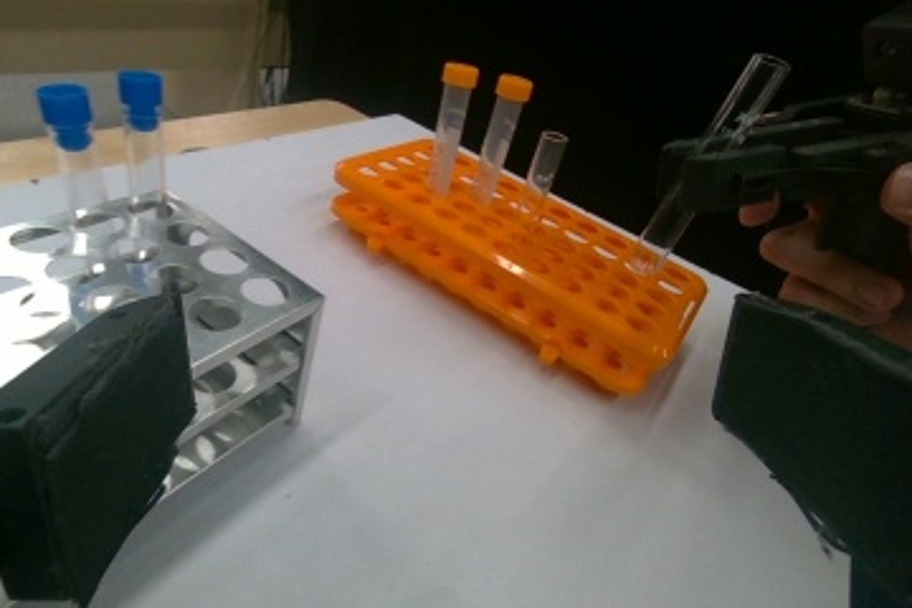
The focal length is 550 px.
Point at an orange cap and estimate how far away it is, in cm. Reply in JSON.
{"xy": [513, 87], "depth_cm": 33.9}
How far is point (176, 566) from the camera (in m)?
0.194
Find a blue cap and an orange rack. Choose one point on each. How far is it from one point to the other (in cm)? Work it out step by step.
Blue cap: at (140, 82), depth ≈ 20.5 cm
Orange rack: at (538, 272), depth ≈ 33.3 cm
Difference in the image plane ≈ 19.3 cm
Depth difference = 33.3 - 20.5 = 12.8 cm
Distance = √(difference in the image plane² + depth difference²) = √(19.3² + 12.8²) = 23.2 cm
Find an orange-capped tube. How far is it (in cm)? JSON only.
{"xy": [459, 74], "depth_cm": 33.5}
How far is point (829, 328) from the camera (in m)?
0.073
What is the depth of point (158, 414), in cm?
8.0
